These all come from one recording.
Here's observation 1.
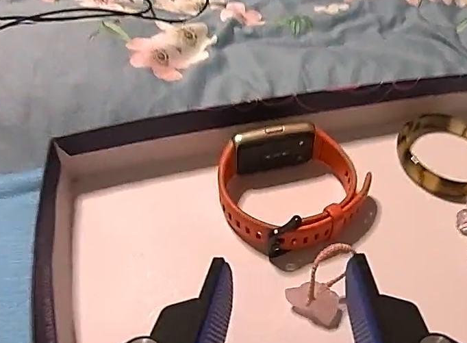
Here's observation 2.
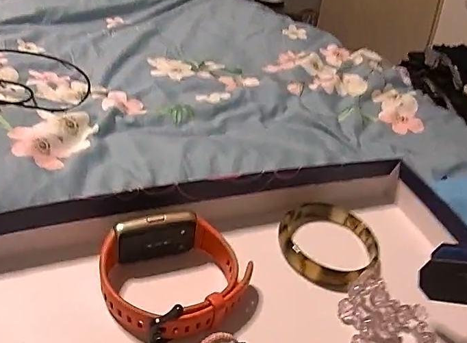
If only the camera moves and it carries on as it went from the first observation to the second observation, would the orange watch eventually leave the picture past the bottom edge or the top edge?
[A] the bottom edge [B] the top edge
A

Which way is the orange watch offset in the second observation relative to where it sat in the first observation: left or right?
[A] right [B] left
B

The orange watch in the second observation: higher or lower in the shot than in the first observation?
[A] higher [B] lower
B

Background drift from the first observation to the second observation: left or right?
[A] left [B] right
A

